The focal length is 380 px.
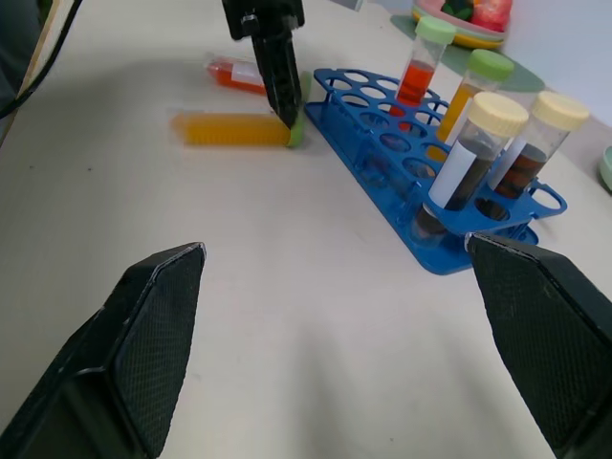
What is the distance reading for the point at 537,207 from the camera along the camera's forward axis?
11.50 inches

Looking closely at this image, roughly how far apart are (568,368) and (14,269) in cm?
24.8

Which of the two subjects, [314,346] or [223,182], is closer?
[314,346]

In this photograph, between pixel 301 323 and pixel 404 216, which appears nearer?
pixel 301 323

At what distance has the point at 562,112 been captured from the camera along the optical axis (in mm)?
244

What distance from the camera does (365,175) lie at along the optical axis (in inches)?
13.27

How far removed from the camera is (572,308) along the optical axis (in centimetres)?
6.4

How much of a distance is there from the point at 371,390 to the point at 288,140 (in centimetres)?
22.0

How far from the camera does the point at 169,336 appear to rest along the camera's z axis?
0.246 feet

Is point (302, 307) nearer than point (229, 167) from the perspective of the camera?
Yes

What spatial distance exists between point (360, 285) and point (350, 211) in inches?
2.99

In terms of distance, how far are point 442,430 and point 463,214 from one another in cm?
13.8

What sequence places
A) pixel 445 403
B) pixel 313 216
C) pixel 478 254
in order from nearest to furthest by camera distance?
1. pixel 478 254
2. pixel 445 403
3. pixel 313 216

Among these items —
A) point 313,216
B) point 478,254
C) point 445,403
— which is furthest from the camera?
point 313,216

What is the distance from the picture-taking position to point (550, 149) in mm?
261

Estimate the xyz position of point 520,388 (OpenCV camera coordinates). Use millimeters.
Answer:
(45, 34, 78)

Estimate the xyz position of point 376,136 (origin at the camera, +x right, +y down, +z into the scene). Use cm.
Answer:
(6.2, -7.4, 31.4)

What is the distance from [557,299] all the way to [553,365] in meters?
0.01

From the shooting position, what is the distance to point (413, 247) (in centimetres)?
28.9

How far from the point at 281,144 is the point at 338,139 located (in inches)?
2.26

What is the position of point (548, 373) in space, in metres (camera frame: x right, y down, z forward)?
(0.046, 0.027, 0.069)

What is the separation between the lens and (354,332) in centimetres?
22.4

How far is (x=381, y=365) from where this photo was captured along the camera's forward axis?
0.21m
